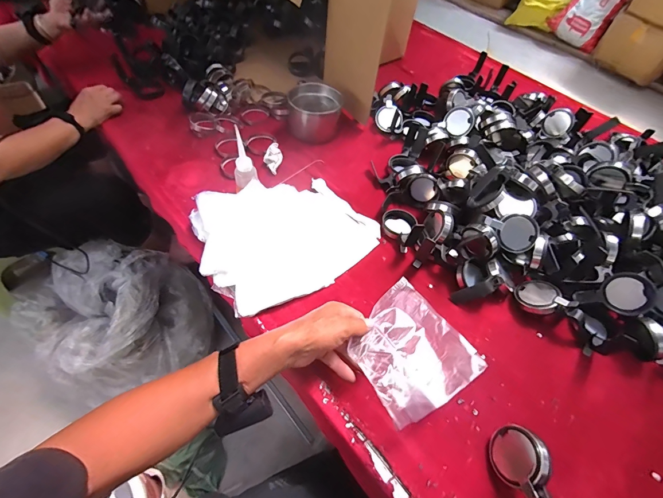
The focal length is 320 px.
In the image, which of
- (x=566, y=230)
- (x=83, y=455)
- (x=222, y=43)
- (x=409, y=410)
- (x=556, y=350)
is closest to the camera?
(x=83, y=455)

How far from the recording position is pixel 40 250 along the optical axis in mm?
920

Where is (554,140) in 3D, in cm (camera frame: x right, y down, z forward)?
(60.1, -29.2, 87.1)

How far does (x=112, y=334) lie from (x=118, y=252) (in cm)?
25.5

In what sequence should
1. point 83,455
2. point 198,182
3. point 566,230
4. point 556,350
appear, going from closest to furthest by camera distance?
point 83,455
point 556,350
point 566,230
point 198,182

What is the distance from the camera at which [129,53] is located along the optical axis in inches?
38.68

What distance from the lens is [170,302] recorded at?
1.060 meters

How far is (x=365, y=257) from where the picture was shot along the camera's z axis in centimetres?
62.4

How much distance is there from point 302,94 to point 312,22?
461 millimetres

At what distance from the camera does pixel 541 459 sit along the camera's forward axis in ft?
1.316

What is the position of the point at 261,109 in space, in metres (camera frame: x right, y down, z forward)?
(-0.193, -0.387, 0.897)

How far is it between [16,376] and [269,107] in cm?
131.5

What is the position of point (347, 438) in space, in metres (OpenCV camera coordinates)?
(0.022, 0.260, 0.445)

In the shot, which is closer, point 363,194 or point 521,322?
point 521,322

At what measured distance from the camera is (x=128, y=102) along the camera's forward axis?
32.96 inches

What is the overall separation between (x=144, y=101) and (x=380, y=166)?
0.639 metres

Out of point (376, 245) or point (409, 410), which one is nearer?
point (409, 410)

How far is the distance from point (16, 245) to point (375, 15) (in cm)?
108.7

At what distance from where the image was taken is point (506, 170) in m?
0.588

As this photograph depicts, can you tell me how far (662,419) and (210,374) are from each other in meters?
0.706

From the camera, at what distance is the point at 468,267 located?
619 mm

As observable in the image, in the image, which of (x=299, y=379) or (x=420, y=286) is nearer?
(x=299, y=379)

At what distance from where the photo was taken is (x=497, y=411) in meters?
0.489
